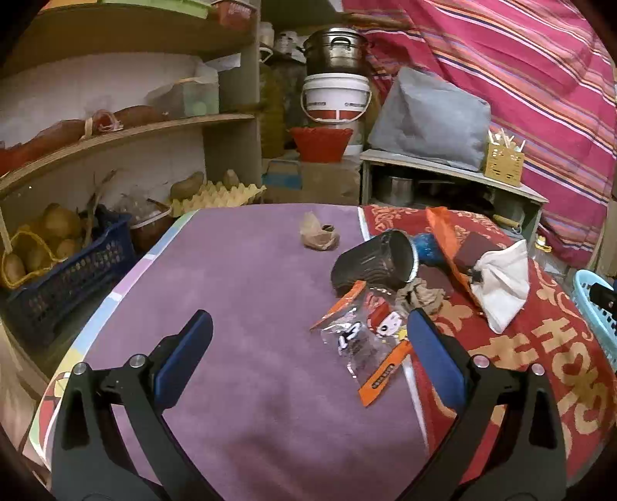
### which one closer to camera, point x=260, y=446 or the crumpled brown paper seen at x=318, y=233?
Point x=260, y=446.

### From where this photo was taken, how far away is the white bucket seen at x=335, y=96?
About 84.4 cm.

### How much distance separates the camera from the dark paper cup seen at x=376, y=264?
About 22.3 cm.

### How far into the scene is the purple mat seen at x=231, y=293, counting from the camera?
About 26.7 cm.

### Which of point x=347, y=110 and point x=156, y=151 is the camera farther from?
Point x=347, y=110.

